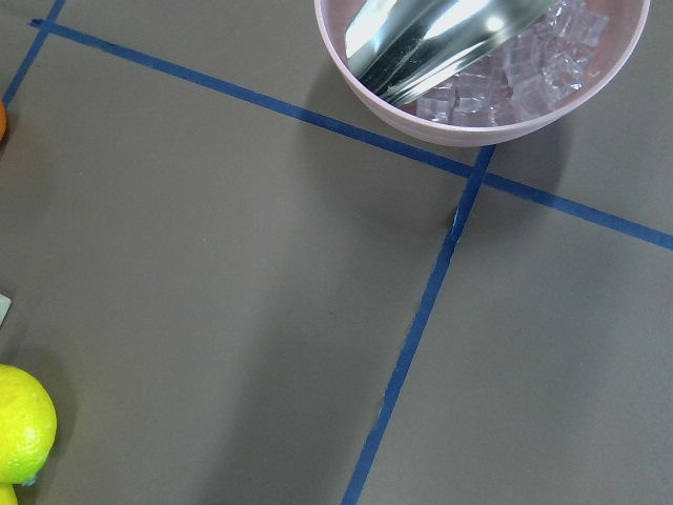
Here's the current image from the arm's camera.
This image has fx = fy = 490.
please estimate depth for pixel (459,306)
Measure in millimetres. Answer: Depth: 360 mm.
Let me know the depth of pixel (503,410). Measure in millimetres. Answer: That's 344 mm.
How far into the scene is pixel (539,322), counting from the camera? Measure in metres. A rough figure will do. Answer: Estimated at 0.35 m.
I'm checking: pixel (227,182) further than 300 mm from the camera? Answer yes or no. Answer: Yes.
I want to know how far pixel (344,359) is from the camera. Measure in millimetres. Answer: 362 mm or so.
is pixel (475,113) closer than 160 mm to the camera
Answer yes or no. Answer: No.
